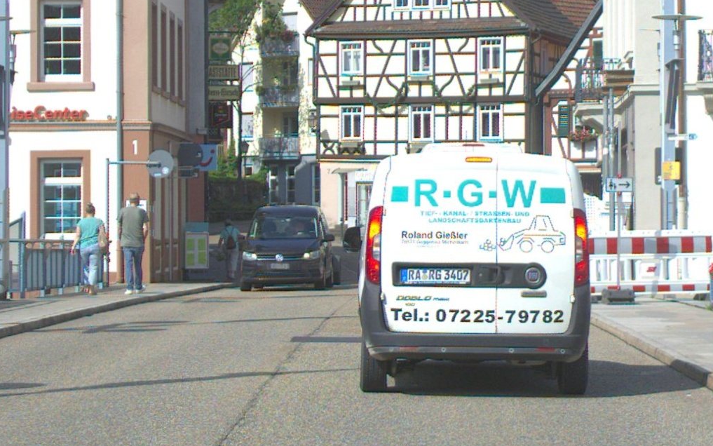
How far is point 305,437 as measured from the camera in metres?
15.1

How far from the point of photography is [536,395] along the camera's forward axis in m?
18.5

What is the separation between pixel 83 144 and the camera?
2089 inches

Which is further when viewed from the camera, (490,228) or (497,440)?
(490,228)

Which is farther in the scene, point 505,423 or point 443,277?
point 443,277

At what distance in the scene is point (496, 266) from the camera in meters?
17.7

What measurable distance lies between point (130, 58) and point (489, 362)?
115 feet

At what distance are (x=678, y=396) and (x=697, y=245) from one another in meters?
18.6

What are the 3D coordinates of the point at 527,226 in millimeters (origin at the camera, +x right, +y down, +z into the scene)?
(1266, 27, 17751)

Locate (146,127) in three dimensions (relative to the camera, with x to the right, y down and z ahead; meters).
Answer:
(-4.62, -2.07, 52.91)

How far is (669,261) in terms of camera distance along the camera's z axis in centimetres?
4291

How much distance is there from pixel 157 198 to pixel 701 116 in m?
14.8

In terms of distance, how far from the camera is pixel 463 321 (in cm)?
1772

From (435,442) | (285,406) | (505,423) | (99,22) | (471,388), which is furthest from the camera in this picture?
(99,22)

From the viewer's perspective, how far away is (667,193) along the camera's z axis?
42893mm

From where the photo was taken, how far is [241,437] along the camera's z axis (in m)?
15.1

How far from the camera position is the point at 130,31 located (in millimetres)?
53007

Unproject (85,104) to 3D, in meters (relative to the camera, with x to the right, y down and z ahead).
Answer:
(-5.99, -2.61, 53.14)

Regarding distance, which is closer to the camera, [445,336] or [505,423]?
[505,423]

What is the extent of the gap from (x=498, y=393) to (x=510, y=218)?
165 cm

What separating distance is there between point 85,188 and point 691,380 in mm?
34402

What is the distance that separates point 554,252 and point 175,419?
328 centimetres

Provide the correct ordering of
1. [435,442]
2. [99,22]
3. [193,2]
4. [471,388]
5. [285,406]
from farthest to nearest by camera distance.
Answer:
[193,2], [99,22], [471,388], [285,406], [435,442]
